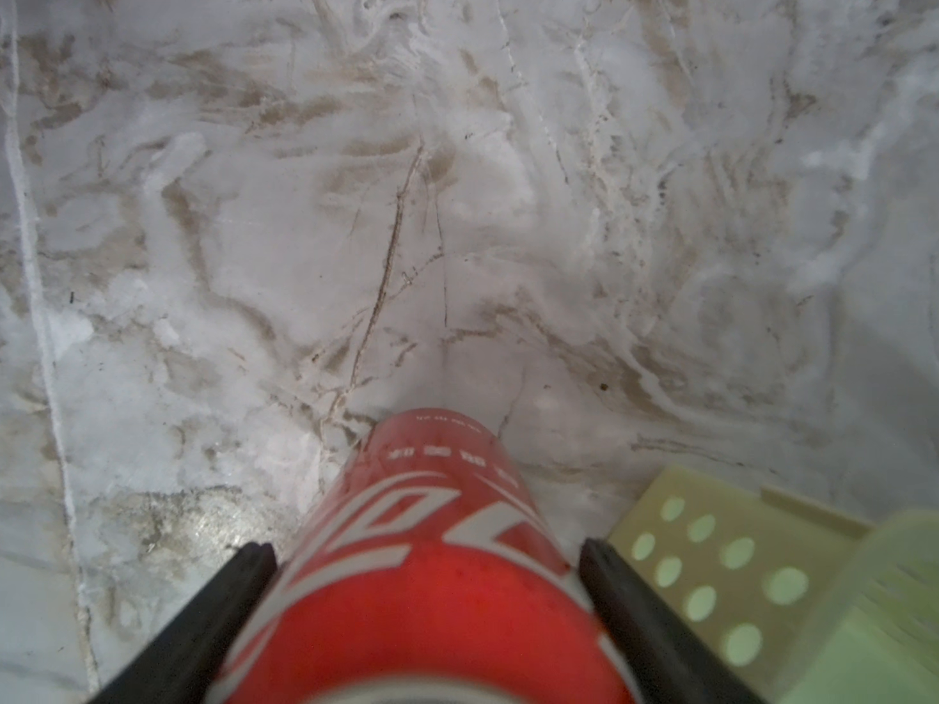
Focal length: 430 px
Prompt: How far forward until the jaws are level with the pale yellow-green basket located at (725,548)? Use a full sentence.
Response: The approach-axis offset between the TCP and the pale yellow-green basket located at (725,548) is 1.0 centimeters.

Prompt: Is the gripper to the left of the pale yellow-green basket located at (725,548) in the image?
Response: yes

